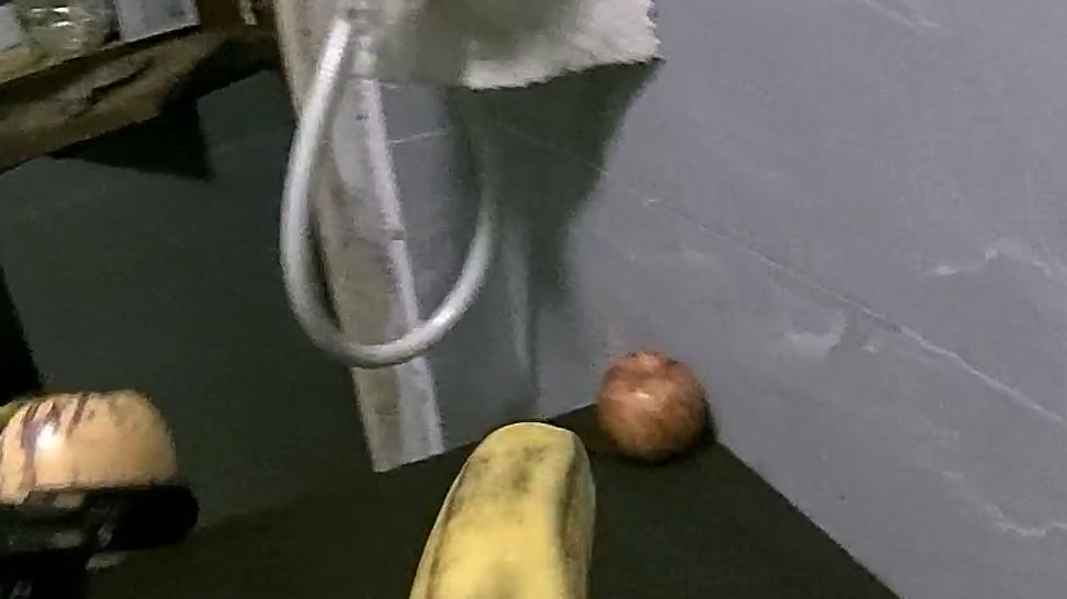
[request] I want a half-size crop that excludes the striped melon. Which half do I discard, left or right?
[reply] left
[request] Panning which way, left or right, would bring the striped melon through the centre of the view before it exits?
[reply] left
